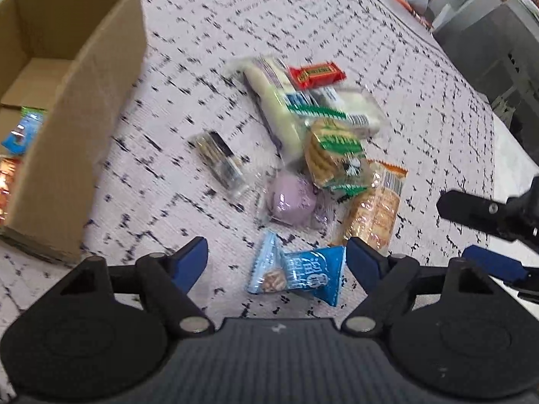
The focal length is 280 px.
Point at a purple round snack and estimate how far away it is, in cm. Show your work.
Position in the image: (293, 197)
Edges: (285, 225), (298, 173)
Size in the image = sqrt((298 - 285)**2 + (225 - 173)**2) = 54 px
True size ~ 4.0 cm
Distance = focal length * true size / size in the image = 280 * 4.0 / 54 = 20.7 cm
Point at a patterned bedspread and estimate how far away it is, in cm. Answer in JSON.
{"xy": [224, 3], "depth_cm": 31.6}
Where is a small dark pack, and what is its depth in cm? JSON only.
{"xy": [220, 160], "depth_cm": 20.8}
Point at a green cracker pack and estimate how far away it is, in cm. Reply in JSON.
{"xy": [335, 153], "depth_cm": 20.5}
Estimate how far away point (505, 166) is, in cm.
38.9
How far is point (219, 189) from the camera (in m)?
0.215
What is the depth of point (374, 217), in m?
0.210
